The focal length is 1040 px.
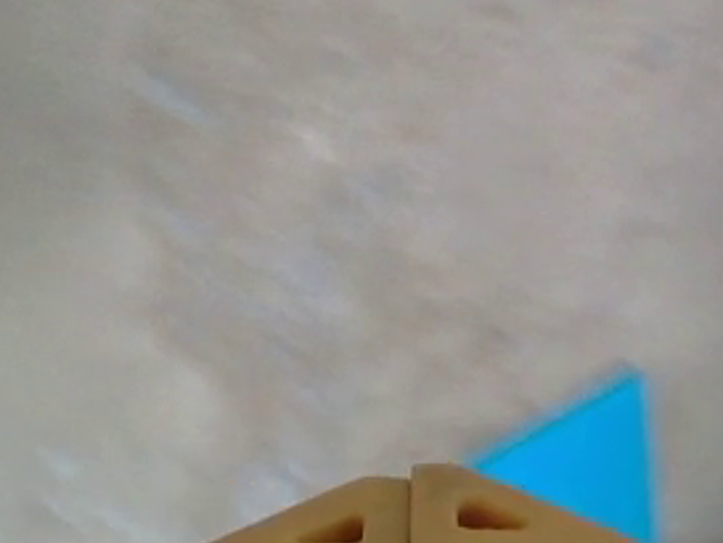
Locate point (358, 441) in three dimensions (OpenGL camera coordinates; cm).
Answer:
(0.0, -2.5, -16.0)

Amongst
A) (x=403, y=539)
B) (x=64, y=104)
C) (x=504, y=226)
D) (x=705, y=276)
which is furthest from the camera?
(x=705, y=276)

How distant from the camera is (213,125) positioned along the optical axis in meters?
0.14

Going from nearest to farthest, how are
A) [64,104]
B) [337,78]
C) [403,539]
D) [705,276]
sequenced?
[403,539] < [64,104] < [337,78] < [705,276]

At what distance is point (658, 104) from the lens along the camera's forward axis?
0.20 meters

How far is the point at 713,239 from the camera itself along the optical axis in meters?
0.22

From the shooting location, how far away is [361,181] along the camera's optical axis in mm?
153

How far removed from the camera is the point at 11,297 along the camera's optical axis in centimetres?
12.2

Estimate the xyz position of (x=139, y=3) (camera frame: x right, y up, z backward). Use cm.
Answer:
(-2.8, 3.3, -12.6)

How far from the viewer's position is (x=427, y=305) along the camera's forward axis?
0.17 metres

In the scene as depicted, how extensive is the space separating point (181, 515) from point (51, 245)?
0.135 feet

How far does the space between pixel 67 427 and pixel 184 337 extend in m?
0.02

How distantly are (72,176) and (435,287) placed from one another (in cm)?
6.4

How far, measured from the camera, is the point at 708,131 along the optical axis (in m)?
0.21

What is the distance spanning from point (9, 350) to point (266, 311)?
0.04 metres

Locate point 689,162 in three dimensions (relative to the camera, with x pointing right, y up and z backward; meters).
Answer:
(0.067, 0.022, -0.208)

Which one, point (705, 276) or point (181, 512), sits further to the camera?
point (705, 276)

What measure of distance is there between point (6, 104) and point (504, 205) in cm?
8.6

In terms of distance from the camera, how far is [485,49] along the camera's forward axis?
0.545 ft

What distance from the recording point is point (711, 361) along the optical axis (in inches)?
8.74

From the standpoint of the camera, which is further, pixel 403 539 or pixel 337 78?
pixel 337 78

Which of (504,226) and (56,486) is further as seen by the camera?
(504,226)

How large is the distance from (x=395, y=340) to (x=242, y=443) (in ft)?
0.10
